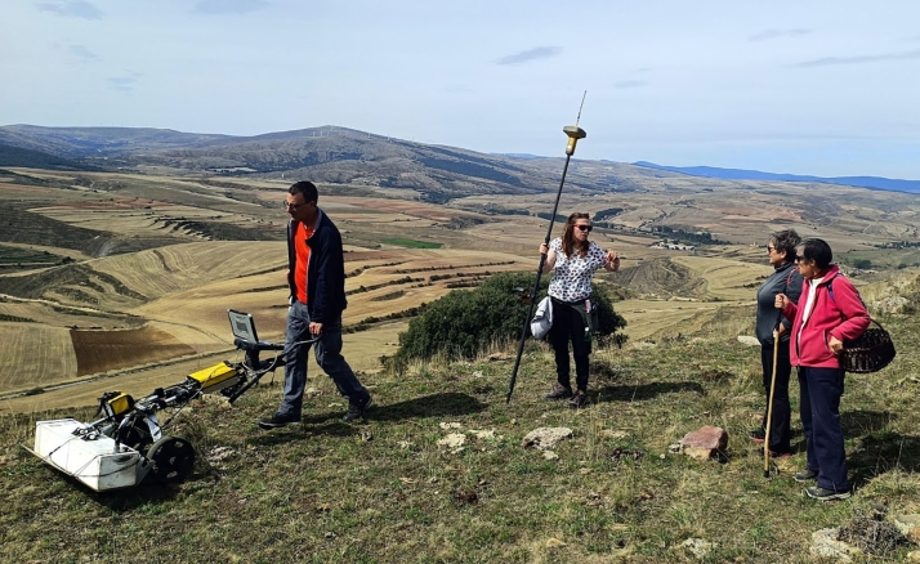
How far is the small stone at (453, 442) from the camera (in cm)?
647.9
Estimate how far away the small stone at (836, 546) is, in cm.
415.2
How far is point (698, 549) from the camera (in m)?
4.322
